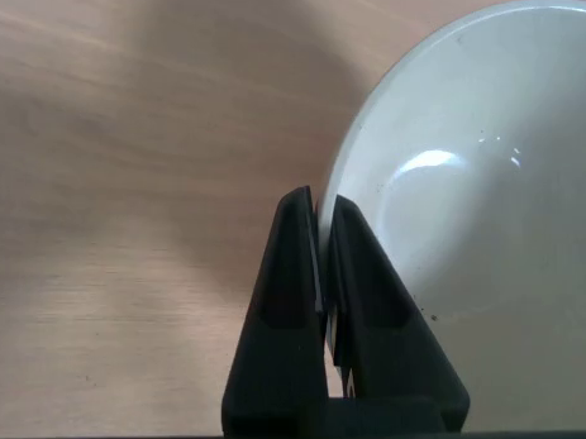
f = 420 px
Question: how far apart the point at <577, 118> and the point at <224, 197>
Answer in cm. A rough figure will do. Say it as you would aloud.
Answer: Fourteen centimetres.

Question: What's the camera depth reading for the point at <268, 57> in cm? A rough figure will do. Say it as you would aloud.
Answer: Nineteen centimetres.

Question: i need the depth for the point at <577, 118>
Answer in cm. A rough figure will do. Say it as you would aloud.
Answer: Sixteen centimetres.

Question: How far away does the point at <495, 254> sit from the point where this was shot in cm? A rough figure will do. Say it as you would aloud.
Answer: Eighteen centimetres.

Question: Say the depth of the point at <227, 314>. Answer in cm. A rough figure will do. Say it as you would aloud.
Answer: Fifteen centimetres.

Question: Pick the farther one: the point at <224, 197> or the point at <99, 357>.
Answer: The point at <224, 197>.

